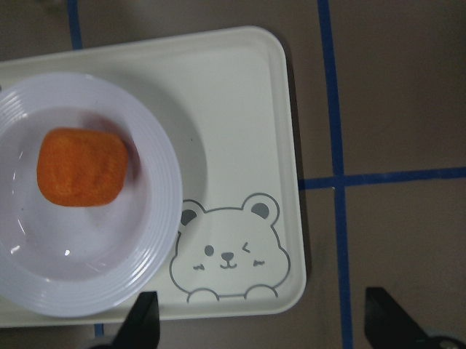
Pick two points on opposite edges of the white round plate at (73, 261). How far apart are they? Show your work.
Physical size ≈ 22.6 cm
Edges: (91, 76), (91, 313)
Size in the image = 313 − 76 = 237 px
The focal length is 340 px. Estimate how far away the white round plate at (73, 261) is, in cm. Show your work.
Depth = focal length × physical size ÷ size in the image = 340 × 22.6 ÷ 237 = 32.4 cm
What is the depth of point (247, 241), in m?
0.318
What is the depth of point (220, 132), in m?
0.317
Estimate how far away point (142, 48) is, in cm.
31.9
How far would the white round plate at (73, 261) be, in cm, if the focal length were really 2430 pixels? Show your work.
Depth = focal length × physical size ÷ size in the image = 2430 × 22.6 ÷ 237 = 231.7 cm
